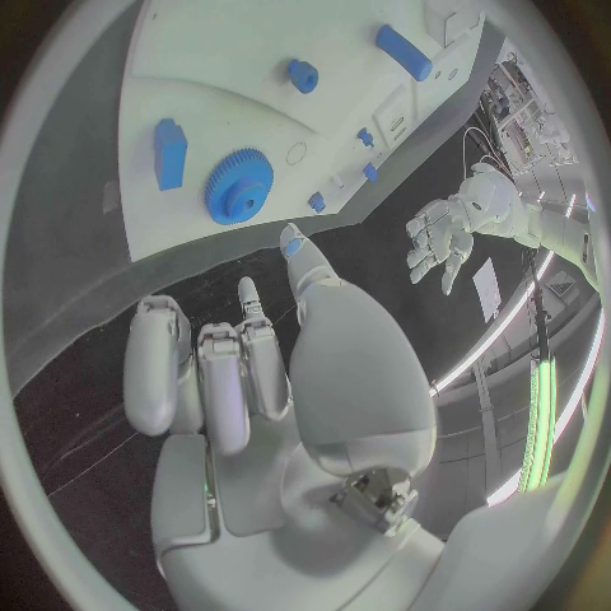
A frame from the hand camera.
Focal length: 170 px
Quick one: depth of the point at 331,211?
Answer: The estimated depth of the point at 331,211 from the camera is 35.2cm.
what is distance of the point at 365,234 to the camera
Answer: Relative to the camera, the point at 365,234 sits at a depth of 93.6cm.
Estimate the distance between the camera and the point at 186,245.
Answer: In this image, the depth of the point at 186,245 is roughly 14.1cm.
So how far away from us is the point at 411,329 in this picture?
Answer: The distance from the camera to the point at 411,329 is 94.7cm.
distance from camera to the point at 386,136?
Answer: From the lens, the point at 386,136 is about 18.4cm away.
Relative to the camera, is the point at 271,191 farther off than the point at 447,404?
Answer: nope
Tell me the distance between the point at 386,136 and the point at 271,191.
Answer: Between the point at 386,136 and the point at 271,191, the distance is 18.2cm.
